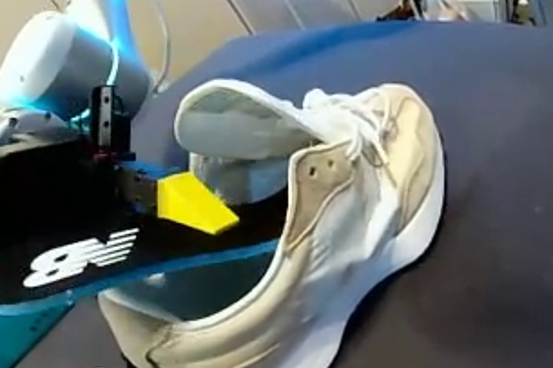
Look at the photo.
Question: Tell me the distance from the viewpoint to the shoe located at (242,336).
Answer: 17.2 centimeters.

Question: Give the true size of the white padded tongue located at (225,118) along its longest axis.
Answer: 7.2 centimeters.

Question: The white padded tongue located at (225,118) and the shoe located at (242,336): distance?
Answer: 11.1 centimeters.

